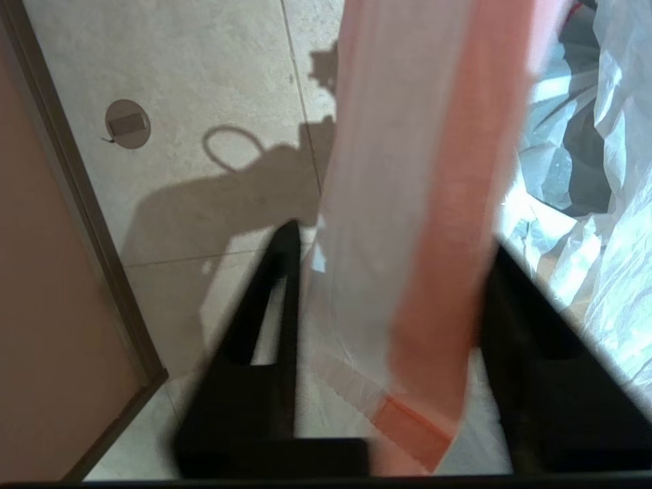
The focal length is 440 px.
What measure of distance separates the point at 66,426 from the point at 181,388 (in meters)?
0.201

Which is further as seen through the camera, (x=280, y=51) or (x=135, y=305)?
(x=135, y=305)

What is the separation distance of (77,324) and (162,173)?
8.62 inches

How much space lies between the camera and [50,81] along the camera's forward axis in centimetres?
56.9

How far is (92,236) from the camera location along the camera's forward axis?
60.3 centimetres

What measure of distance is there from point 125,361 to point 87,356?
0.221ft

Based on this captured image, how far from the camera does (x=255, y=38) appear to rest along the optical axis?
0.498 m

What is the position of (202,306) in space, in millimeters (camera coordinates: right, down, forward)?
(-181, 90, 645)

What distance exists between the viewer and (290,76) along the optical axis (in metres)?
0.507

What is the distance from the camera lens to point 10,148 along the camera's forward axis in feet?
1.663

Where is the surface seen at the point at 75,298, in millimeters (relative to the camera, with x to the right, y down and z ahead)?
(-319, 68, 566)

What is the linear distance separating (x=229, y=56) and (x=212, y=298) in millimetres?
323

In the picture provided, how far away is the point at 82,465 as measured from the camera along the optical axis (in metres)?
0.537

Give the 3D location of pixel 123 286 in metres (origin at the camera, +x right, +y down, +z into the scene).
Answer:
(-0.294, 0.060, 0.643)

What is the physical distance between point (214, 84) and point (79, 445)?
468 mm

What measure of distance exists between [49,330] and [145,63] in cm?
33.6

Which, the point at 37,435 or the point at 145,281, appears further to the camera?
the point at 145,281

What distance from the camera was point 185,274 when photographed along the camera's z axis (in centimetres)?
63.2

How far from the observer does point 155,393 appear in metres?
0.718

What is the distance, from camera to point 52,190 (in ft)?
1.814
